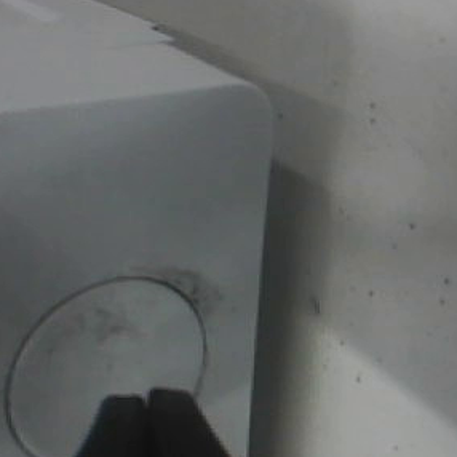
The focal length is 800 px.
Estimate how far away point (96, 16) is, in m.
0.174
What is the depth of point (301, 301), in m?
0.158
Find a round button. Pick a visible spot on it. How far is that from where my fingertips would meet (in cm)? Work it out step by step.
Where the fingertips would meet: at (143, 450), depth ≈ 12.0 cm
Round button: at (96, 347), depth ≈ 13.0 cm
Forward = object depth - fingertip depth = 13.0 - 12.0 = 1.0 cm
Right of the fingertips ≈ -0.8 cm
Down from the fingertips ≈ -1.4 cm
Total distance = √(forward² + right² + down²) = √(1.0² + (-0.8)² + (-1.4)²) = 1.9 cm
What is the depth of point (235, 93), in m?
0.125
